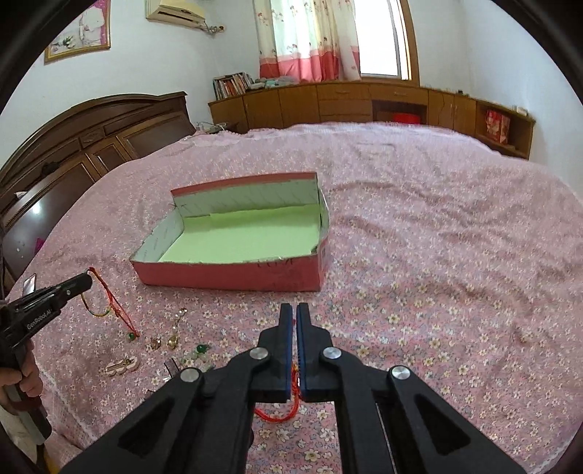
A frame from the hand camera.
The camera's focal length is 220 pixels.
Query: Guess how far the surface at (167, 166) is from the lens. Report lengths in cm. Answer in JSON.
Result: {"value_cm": 71.5}
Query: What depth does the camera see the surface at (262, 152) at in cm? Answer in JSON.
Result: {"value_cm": 59.9}
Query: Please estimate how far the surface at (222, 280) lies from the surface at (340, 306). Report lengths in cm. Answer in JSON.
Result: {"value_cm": 13.5}
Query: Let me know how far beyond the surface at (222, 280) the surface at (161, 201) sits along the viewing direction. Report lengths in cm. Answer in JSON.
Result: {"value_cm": 26.6}
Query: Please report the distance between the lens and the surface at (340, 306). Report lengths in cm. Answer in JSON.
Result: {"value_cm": 22.4}
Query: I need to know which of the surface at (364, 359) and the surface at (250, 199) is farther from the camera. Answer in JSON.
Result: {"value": "surface at (250, 199)"}
